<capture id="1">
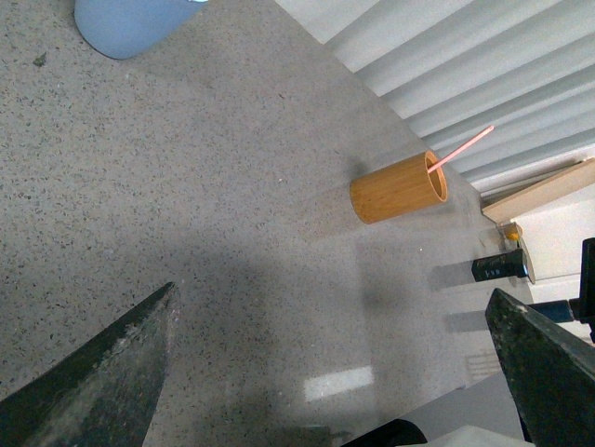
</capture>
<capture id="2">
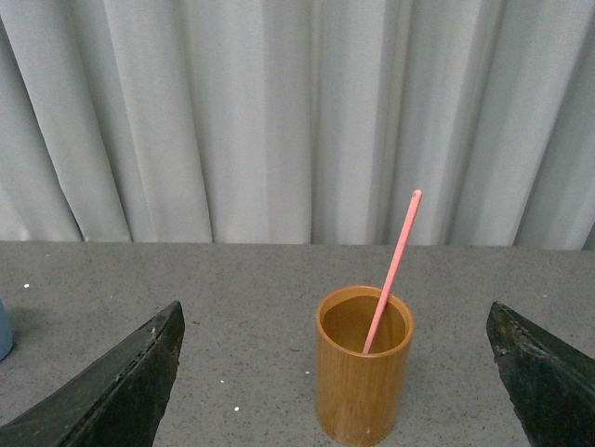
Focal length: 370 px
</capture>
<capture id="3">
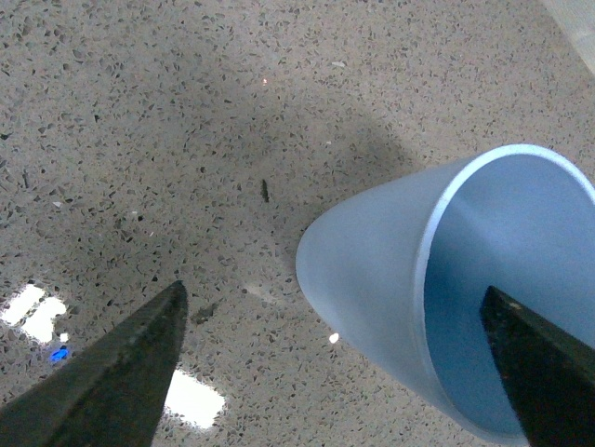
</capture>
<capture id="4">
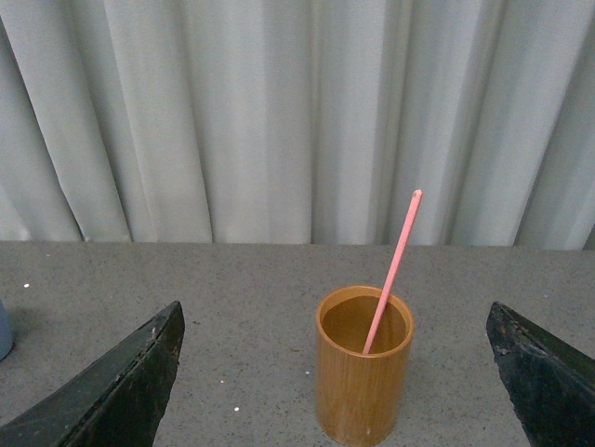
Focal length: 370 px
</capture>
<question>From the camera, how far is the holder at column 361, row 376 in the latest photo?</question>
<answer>Approx. 286 mm</answer>
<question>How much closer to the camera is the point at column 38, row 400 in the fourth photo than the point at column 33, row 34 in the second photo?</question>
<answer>79 mm</answer>
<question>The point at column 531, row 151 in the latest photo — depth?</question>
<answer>Approx. 548 mm</answer>
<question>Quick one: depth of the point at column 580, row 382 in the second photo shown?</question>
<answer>Approx. 71 mm</answer>
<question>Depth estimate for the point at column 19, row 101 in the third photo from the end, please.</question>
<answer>Approx. 520 mm</answer>
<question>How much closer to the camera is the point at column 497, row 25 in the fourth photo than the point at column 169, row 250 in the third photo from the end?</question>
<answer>121 mm</answer>
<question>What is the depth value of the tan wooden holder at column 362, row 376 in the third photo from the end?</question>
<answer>Approx. 285 mm</answer>
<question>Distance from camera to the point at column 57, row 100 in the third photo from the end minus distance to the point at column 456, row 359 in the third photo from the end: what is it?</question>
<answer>Approx. 79 mm</answer>
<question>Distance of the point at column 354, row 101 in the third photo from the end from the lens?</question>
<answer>Approx. 530 mm</answer>
